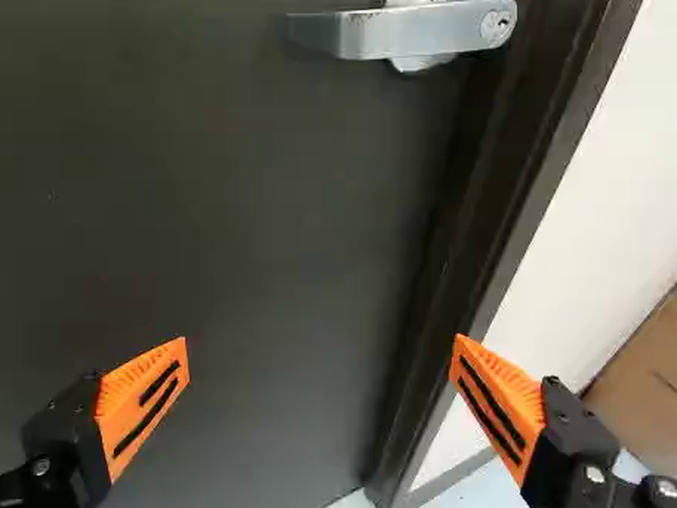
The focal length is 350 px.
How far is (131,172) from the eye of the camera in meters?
0.240

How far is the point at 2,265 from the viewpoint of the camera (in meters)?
0.229

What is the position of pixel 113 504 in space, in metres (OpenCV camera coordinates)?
(-0.308, 0.342, 0.443)

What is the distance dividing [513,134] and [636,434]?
1.113 metres

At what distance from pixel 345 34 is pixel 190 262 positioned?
21.4 cm

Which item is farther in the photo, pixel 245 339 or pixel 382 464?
pixel 382 464

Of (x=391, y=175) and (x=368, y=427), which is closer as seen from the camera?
(x=391, y=175)

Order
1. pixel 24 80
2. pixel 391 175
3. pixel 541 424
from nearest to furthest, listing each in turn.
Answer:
pixel 541 424
pixel 24 80
pixel 391 175

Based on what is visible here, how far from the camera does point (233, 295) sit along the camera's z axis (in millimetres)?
347

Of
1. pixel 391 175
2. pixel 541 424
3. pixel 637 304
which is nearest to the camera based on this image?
pixel 541 424

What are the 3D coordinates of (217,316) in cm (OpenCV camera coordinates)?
(-12.5, 6.4, 35.1)

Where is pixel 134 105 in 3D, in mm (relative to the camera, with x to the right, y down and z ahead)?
(-131, -95, 220)

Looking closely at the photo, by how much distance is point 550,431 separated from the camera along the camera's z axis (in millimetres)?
118

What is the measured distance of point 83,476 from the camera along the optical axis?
10.3 centimetres

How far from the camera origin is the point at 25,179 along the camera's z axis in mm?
213

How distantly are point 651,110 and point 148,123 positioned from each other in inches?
17.87

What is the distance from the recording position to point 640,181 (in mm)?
449

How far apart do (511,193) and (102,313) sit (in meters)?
0.376

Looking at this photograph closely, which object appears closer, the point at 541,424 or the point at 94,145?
the point at 541,424

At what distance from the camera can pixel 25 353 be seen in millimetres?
269

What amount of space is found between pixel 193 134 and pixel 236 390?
32.0 centimetres

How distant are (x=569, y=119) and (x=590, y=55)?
0.044 meters

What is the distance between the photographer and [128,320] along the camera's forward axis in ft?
0.991
